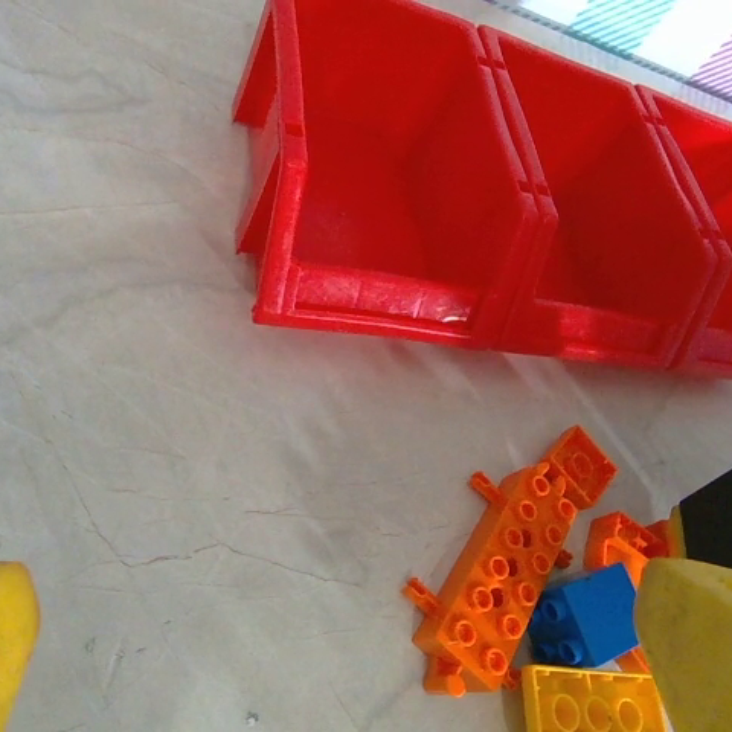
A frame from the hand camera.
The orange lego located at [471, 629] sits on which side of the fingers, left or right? right
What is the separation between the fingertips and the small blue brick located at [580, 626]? 18.6 centimeters
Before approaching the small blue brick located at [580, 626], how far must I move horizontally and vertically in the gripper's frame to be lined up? 9.9 centimeters to the right, then 12.3 centimeters down
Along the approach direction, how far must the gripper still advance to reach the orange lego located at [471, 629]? 9.3 centimeters
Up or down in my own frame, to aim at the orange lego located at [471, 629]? down
